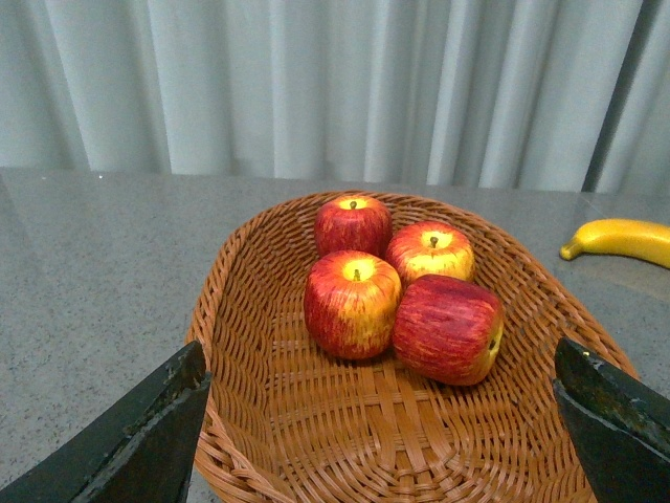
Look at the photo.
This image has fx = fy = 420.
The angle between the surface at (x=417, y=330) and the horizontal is 62 degrees.
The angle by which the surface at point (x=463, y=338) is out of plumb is 35 degrees.
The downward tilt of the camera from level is 29 degrees.
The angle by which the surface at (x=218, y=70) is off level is 89 degrees.
